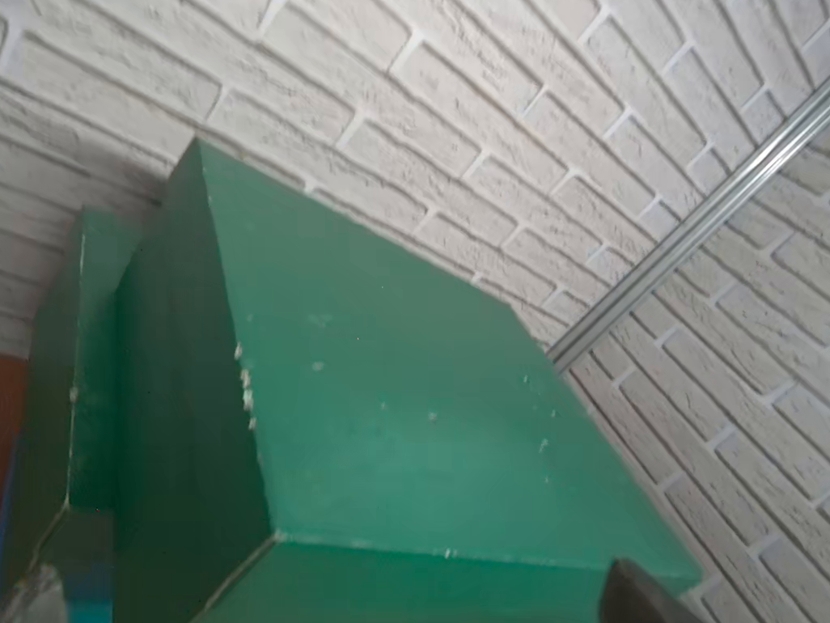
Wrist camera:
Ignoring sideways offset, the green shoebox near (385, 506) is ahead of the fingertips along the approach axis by 8 cm.
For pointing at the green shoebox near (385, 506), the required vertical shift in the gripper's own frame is down.
